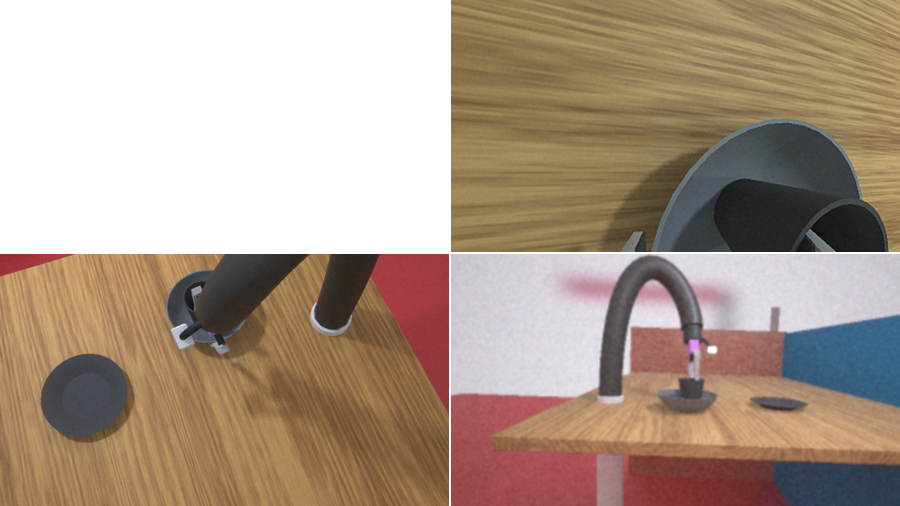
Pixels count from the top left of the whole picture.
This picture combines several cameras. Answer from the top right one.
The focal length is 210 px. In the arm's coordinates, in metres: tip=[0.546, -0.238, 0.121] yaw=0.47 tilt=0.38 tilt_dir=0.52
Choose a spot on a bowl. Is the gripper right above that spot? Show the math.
Bowl: pixel (695, 250)
Spot straight below the gripper: (685, 201)
Error right in the image ≈ 0.012 m
Error up in the image ≈ -0.047 m
Image right, in the arm's axes = (cos(yaw), sin(yaw)) = (cos(0.47), sin(0.47)) = (0.892, 0.453)
Image up, in the arm's axes = (-sin(yaw), cos(yaw)) = (-0.453, 0.892)
Move = error right · image right + error up · image up = 0.012 · (0.892, 0.453) + (-0.047) · (-0.453, 0.892) = (0.032, -0.036) m
Target = tip + move = (0.546, -0.238) + (0.032, -0.036) = (0.578, -0.274) m
Distance to move = √(0.032² + (-0.036)²) = 0.048 m
Lined up (within 0.02 m)? 0.048 ≥ 0.02, so no
